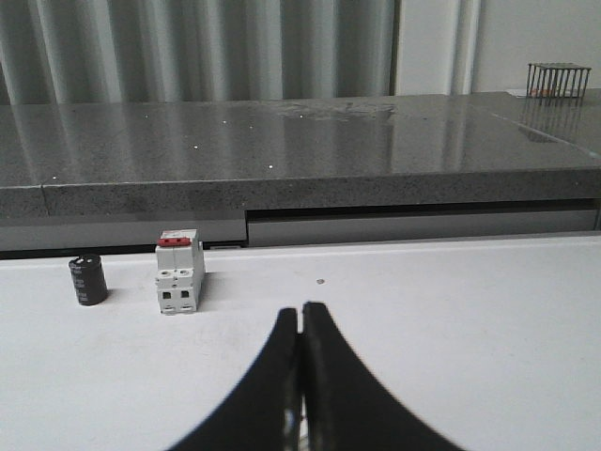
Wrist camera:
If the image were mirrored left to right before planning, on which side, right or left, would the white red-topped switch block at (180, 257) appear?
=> right
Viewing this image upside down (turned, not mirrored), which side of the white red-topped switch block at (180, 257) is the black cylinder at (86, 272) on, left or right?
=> right
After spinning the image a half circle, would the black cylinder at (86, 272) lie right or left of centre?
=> right
